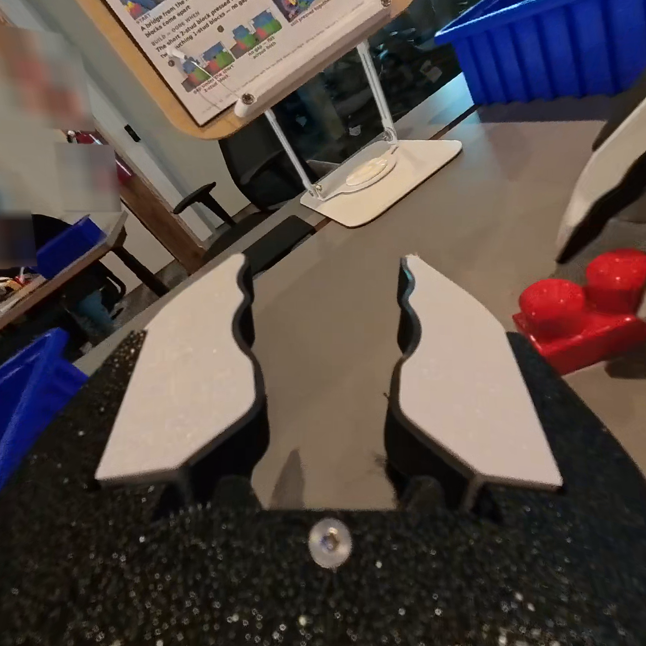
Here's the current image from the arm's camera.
I'm wondering how far the spot at (48, 493) is from the spot at (408, 352). In inches, please. Leave out the unit.
=> 2.9
Estimate how far from the lens the spot at (224, 246) is. In inches, please. Leave out the unit.
=> 63.3
Please report the distance between the lens and the spot at (48, 493). In inches, please. Leave out the unit.
=> 2.4
Compute the depth of the spot at (480, 473) in camera coordinates. In inches, please. Leave out the unit.
=> 2.5
What depth does the camera see the spot at (586, 218) at? In inches, please. Leave out the unit.
=> 6.8
